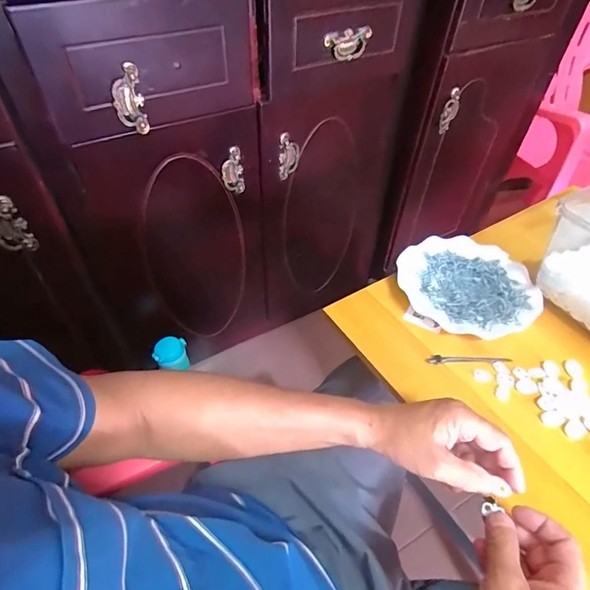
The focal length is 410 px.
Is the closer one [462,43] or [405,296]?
[405,296]

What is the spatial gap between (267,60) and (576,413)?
2.056 ft

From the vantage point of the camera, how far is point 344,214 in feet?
3.301

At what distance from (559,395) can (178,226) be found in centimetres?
65.2

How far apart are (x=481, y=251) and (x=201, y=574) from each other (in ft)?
1.787

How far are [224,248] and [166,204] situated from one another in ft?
0.485

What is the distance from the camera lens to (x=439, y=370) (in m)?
0.492

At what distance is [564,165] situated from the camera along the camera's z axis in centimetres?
103.3

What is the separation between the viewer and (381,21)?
665mm

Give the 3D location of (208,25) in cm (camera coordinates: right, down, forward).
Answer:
(-11.5, -35.6, 53.6)

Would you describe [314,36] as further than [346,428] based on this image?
Yes

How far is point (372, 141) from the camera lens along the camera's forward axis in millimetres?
875

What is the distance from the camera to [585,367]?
19.64 inches

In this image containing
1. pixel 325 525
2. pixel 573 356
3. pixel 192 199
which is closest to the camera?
pixel 325 525

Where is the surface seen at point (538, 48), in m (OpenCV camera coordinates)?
(0.502, -0.508, 0.836)

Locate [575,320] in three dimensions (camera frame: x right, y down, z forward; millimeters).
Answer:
(369, 34, 534)

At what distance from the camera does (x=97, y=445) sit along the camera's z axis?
1.091 feet

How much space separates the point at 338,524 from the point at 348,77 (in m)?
0.679

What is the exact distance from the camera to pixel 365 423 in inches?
14.85

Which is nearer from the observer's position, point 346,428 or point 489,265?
point 346,428

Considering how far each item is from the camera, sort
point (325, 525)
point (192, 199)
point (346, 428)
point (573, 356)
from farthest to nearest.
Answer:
1. point (192, 199)
2. point (573, 356)
3. point (325, 525)
4. point (346, 428)

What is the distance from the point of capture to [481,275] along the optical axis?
584 millimetres

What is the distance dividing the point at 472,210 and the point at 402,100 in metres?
0.498
